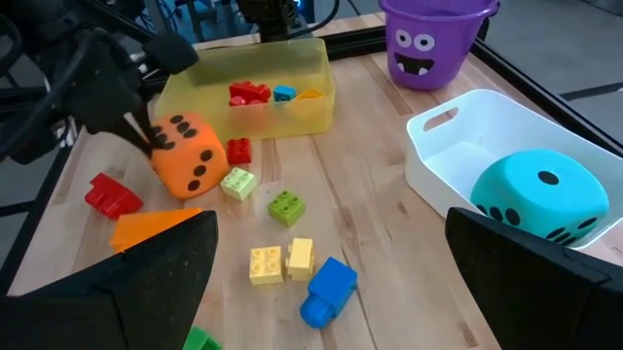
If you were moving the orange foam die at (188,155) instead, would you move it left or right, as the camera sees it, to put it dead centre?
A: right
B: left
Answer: A
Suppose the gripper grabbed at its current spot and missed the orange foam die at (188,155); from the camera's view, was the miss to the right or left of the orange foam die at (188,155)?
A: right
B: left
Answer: A
